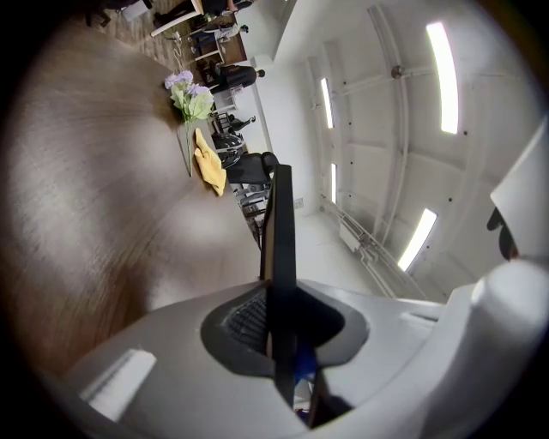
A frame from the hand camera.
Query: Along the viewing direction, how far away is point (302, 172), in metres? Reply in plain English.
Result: Point (302, 172) lies at roughly 4.659m from the camera.
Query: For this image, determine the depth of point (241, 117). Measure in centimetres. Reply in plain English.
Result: The depth of point (241, 117) is 329.8cm.
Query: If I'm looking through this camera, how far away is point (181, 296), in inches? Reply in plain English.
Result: The depth of point (181, 296) is 6.8in.
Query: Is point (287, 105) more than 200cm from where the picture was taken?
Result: Yes
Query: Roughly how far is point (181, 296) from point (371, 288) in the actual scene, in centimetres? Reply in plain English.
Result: The vector from point (181, 296) to point (371, 288) has a length of 397.4cm.
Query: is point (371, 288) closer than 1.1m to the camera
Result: No
